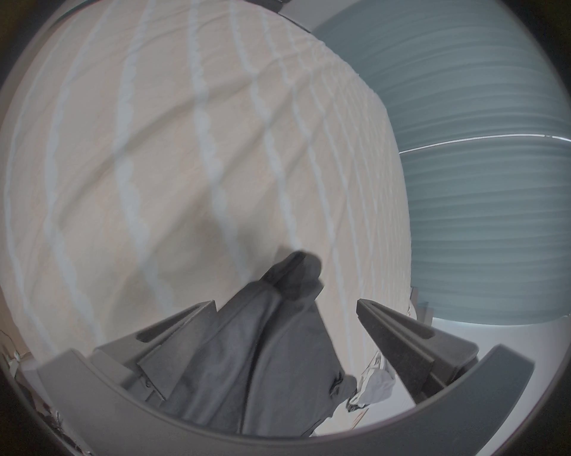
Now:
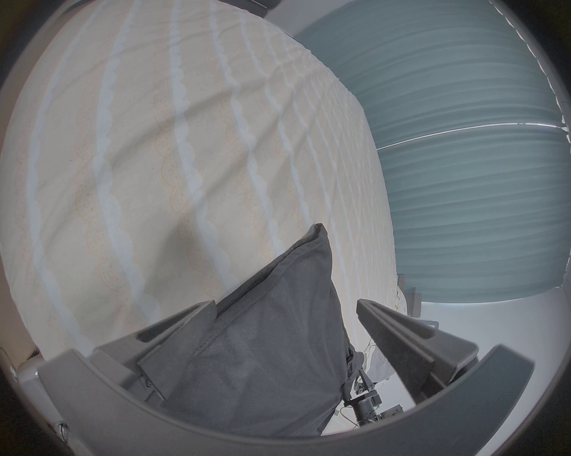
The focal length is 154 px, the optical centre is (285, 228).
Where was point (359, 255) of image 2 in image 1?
[367, 282]
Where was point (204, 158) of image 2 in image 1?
[151, 201]
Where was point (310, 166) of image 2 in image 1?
[309, 186]
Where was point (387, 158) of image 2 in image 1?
[410, 162]
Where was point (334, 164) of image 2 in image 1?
[345, 178]
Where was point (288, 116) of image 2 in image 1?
[283, 121]
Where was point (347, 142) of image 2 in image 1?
[365, 147]
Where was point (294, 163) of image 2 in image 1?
[285, 186]
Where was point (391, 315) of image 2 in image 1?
on the gripper
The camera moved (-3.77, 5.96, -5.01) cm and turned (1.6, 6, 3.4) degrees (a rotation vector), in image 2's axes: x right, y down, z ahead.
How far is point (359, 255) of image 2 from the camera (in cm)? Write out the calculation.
In image 1: (367, 282)
Lens distortion: too large to triangulate
Depth ~ 43.0 cm
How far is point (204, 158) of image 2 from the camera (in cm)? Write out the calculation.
In image 1: (151, 201)
Lens distortion: too large to triangulate
Depth ~ 13.9 cm
